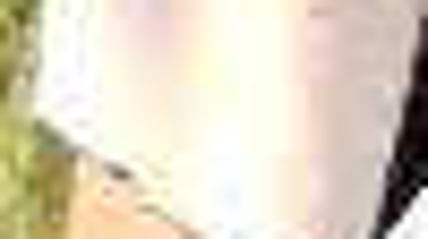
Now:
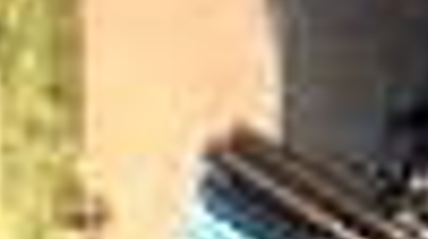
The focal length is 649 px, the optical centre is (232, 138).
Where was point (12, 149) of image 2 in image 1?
out of view
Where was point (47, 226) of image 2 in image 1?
out of view
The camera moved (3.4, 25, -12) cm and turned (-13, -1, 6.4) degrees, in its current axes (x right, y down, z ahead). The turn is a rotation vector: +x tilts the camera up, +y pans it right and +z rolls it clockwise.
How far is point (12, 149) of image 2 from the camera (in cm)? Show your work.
Match in image 1: out of view, so can't triangulate
Estimated depth ~ 234.8 cm
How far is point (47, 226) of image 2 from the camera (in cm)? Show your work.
Match in image 1: out of view, so can't triangulate
Estimated depth ~ 243.9 cm
